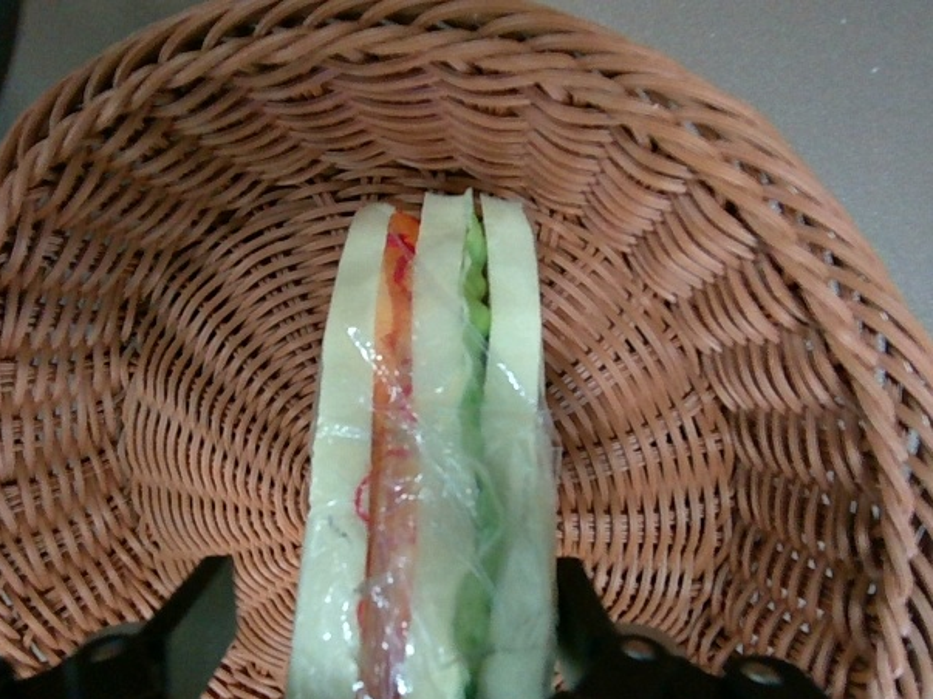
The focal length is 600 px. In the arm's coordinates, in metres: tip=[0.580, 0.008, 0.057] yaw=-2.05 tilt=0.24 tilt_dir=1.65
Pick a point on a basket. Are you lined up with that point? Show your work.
Basket: at (748, 387)
Where the gripper would land: (429, 501)
Offset right in the picture ≈ 0.090 m
Offset up in the picture ≈ 0.049 m
Picture right, in the arm's axes = (cos(yaw), sin(yaw)) = (cos(-2.05), sin(-2.05)) = (-0.461, -0.887)
Picture up, in the arm's axes = (-sin(yaw), cos(yaw)) = (0.887, -0.461)
Move = offset right × picture right + offset up × picture up = 0.090 × (-0.461, -0.887) + 0.049 × (0.887, -0.461) = (0.002, -0.102) m
Target = tip + move = (0.580, 0.008) + (0.002, -0.102) = (0.582, -0.094) m
Distance to move = √(0.002² + (-0.102)²) = 0.102 m
Lined up (within 0.02 m)? 0.102 ≥ 0.02, so no
